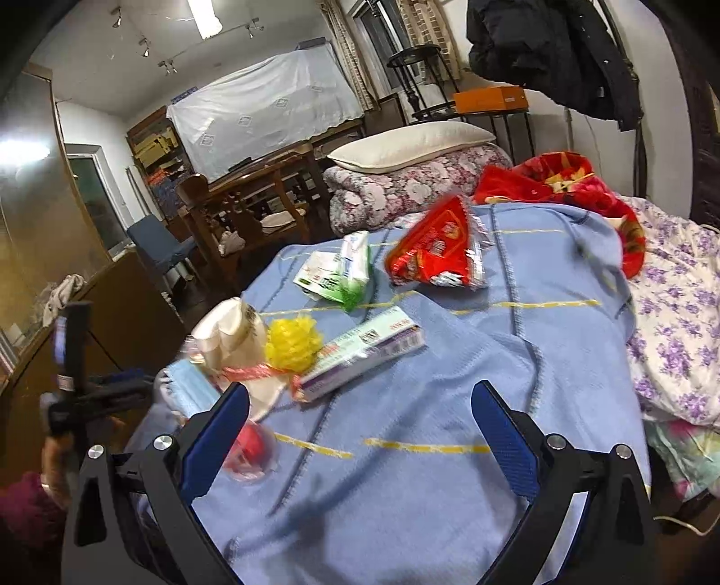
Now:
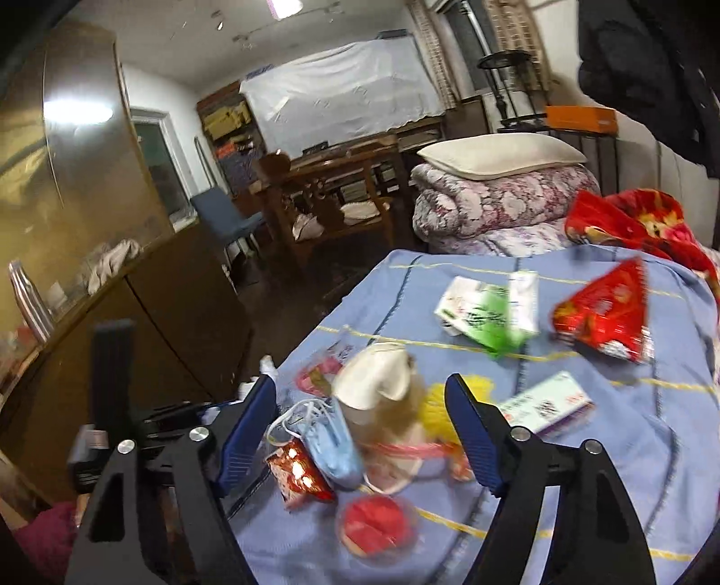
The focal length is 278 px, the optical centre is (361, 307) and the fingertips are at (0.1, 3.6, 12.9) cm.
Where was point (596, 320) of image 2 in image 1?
[423, 257]
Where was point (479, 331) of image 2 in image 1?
[331, 291]
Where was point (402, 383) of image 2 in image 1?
[236, 322]
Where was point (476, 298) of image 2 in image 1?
[333, 266]
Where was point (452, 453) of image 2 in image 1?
[284, 376]
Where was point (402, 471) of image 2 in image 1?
[259, 402]
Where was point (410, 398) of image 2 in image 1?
[255, 342]
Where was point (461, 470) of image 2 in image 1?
[292, 391]
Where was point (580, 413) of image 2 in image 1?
[405, 336]
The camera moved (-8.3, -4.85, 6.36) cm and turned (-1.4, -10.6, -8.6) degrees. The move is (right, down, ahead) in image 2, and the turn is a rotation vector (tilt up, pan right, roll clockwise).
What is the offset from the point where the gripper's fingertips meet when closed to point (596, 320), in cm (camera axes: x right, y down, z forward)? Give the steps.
In image 1: (423, 257)
Lens distortion: too large to triangulate
Depth ≈ 16.6 cm
Right of the camera ≈ 19.2 cm
Down from the camera ≈ 1.1 cm
Offset = (right, down, depth) − fingertips = (19.2, 1.1, 16.6) − (0.1, 3.6, 12.9) = (19.1, -2.5, 3.7) cm
Is that point where the fingertips would close? no
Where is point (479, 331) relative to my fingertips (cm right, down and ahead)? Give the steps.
In image 1: (331, 291)
Lens distortion: too large to triangulate
Depth ≈ 24.4 cm
Right of the camera ≈ 11.1 cm
Down from the camera ≈ 2.3 cm
Offset = (right, down, depth) − fingertips = (11.1, 2.3, 24.4) − (0.1, 3.6, 12.9) = (11.0, -1.3, 11.5) cm
Is that point where the fingertips would close? no
